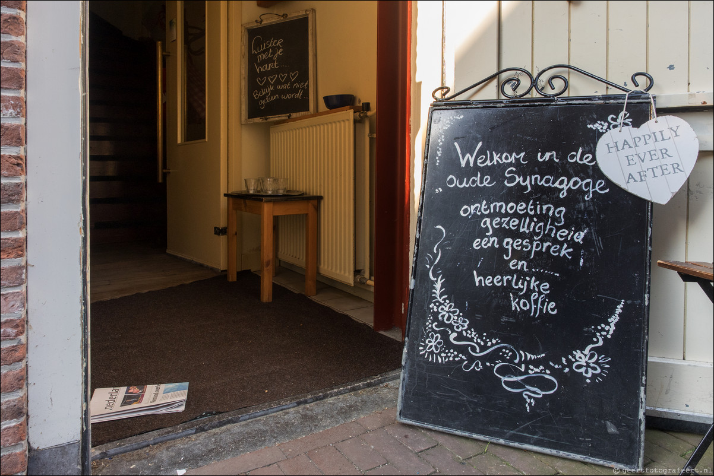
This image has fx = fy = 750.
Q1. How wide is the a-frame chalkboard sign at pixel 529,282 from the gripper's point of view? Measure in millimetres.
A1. Probably around 659 mm.

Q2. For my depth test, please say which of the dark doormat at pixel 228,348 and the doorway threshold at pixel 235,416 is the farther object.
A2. The dark doormat.

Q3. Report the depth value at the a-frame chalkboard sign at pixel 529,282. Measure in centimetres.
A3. Close to 207.0 cm.

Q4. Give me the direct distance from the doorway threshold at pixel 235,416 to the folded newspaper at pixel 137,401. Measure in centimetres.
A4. Looks like 34.0 cm.

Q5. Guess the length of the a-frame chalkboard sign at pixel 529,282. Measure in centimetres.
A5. around 105.6 cm

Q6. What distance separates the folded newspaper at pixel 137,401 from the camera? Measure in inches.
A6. About 91.9 in.

